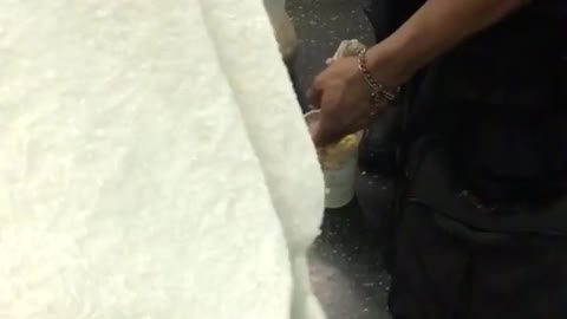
Can you estimate how long the chain bracelet at 375,84 is (meters)? Tell me briefly.
=> A ruler laid along the chain bracelet at 375,84 would read about 0.07 m.
Measure the clear plastic cup at 337,168 for me, longest side. In meters, please. Tell me briefly.
=> At full length, the clear plastic cup at 337,168 measures close to 0.13 m.
